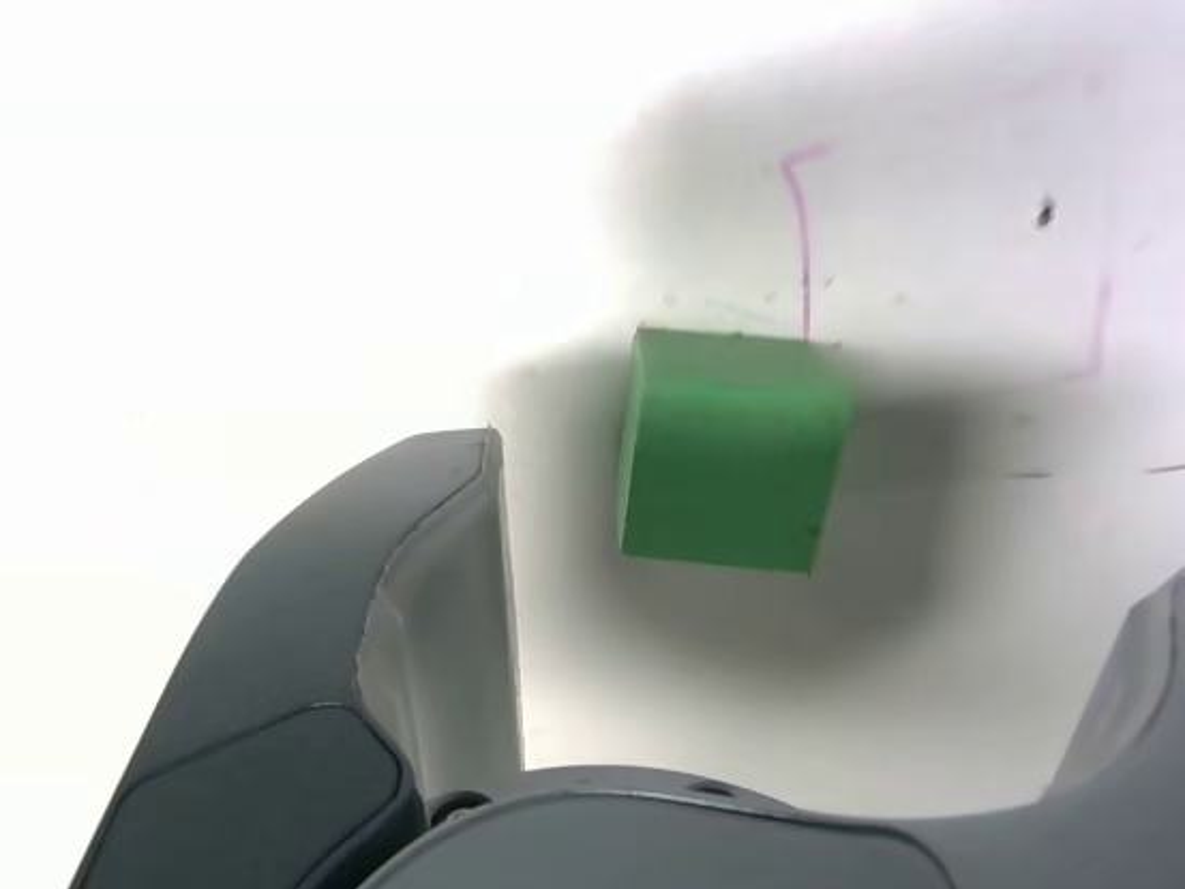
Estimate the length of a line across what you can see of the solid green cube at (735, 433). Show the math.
True size ≈ 5.3 cm
Edge pixels: (721, 566), (747, 334)
Apparent size = √((747 − 721)² + (566 − 334)²) = 233 px
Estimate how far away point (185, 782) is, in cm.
7.0
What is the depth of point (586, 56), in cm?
17.3
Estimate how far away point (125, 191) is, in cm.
19.7
